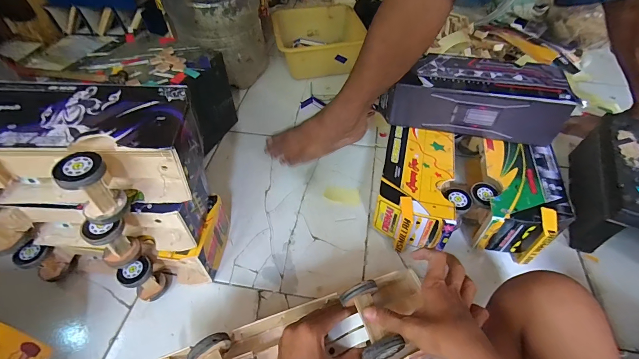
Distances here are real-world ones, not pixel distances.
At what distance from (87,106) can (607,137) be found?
90.6 centimetres

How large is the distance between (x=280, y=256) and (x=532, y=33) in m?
1.178

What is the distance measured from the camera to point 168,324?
1.783 feet

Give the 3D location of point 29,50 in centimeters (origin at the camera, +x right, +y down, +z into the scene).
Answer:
(-94.7, -42.3, 105.5)

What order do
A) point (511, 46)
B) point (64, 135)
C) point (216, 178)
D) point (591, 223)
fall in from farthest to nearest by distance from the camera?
point (511, 46)
point (216, 178)
point (591, 223)
point (64, 135)

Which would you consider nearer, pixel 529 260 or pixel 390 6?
pixel 390 6

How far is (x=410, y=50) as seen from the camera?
19.96 inches

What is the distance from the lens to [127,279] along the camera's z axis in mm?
500

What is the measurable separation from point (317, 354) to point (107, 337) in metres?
0.400

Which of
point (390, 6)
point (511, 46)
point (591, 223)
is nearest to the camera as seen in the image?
point (390, 6)

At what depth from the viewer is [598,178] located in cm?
61.7

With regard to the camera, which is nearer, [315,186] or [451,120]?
[451,120]

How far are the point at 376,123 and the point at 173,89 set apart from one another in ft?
1.768

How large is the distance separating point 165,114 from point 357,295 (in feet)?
1.123

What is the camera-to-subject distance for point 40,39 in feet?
3.559

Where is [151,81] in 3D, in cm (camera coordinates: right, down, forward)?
(-33.7, -19.6, 64.6)

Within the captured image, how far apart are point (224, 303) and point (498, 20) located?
134.6 cm

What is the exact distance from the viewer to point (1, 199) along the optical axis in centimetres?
43.6

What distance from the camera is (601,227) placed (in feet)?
1.849

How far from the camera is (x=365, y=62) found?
546 millimetres

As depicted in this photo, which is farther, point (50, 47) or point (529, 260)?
point (50, 47)

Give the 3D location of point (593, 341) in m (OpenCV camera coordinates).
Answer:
(0.298, 0.177, 0.351)

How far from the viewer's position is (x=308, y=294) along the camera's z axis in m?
0.578
